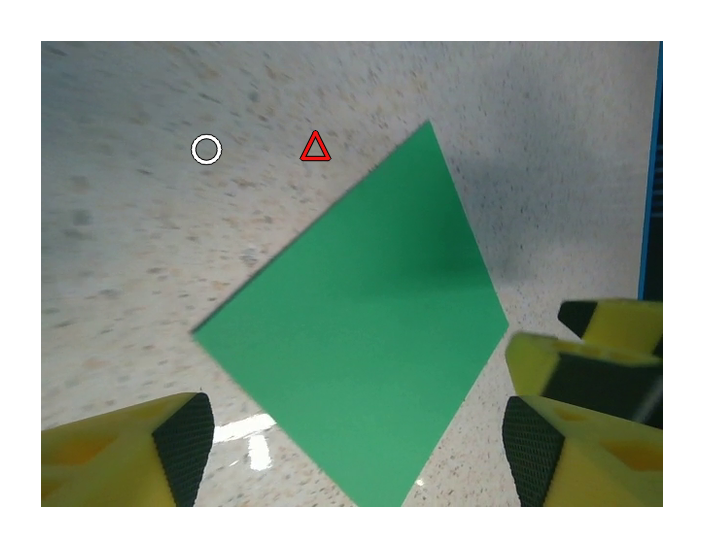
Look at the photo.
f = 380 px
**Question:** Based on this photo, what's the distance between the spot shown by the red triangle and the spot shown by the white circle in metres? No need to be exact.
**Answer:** Somewhere around 0.06 m.

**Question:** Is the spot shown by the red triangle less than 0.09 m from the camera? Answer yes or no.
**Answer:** No.

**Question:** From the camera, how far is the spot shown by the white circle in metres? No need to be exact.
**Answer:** 0.16 m, roughly.

